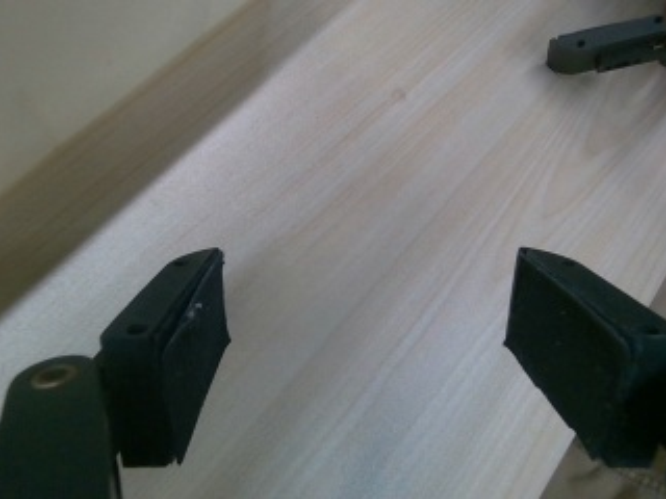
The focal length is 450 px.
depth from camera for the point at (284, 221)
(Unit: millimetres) 154 millimetres
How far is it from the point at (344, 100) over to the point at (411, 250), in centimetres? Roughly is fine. 6 centimetres
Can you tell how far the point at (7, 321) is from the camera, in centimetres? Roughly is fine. 12 centimetres
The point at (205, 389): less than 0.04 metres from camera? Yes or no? no
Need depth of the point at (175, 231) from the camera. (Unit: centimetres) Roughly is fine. 14 centimetres
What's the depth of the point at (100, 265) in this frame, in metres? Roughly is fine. 0.13 metres
